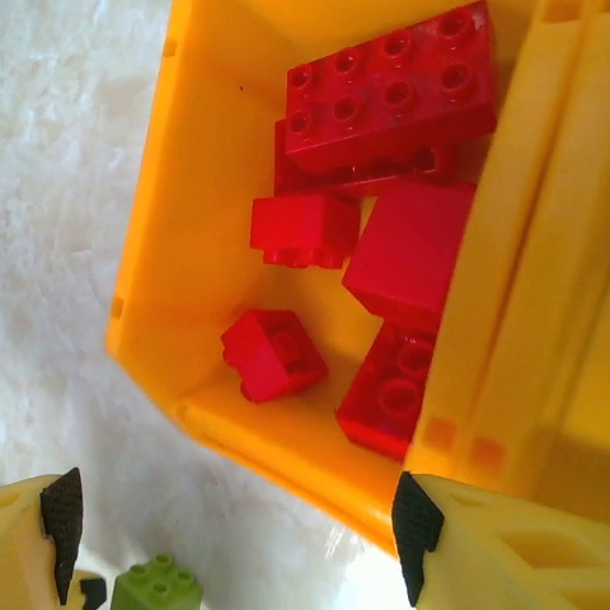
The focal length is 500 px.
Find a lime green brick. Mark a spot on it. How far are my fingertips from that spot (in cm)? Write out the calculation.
Where the fingertips would meet: at (236, 499), depth ≈ 9.3 cm
Lime green brick: at (158, 585), depth ≈ 23.7 cm
Forward = object depth - fingertip depth = 23.7 - 9.3 = 14.4 cm
Right of the fingertips ≈ -3.6 cm
Down from the fingertips ≈ 9.6 cm
Straight-line distance = √(forward² + right² + down²) = √(14.4² + (-3.6)² + 9.6²) = 17.7 cm
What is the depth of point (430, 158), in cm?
16.4
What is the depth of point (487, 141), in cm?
16.7
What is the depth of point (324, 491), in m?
0.162
